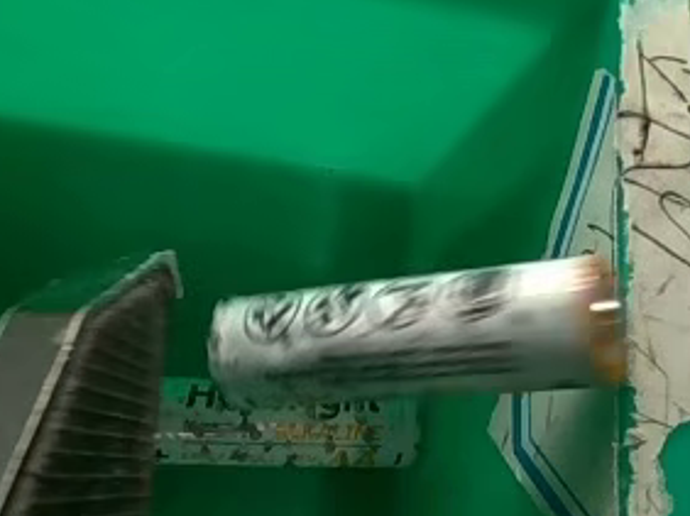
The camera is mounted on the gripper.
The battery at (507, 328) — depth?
11 cm
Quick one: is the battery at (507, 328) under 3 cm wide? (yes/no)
yes
